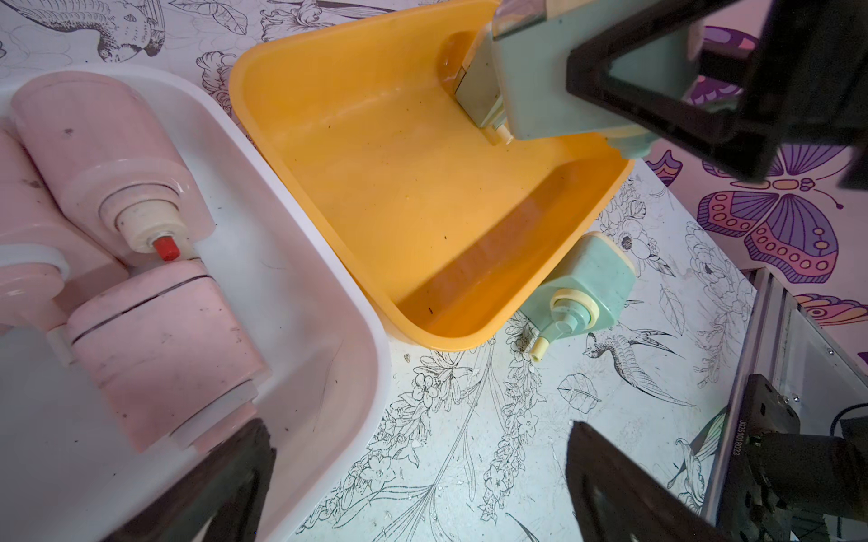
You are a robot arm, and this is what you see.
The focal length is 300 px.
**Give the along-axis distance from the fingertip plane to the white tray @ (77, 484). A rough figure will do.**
0.03 meters from the fingertips.

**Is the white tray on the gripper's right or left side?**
Left.

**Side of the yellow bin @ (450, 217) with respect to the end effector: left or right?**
Right.

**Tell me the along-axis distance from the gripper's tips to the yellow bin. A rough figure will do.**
It's 0.23 meters.

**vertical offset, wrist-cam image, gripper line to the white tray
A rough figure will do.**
I'd say 0.08 meters down.

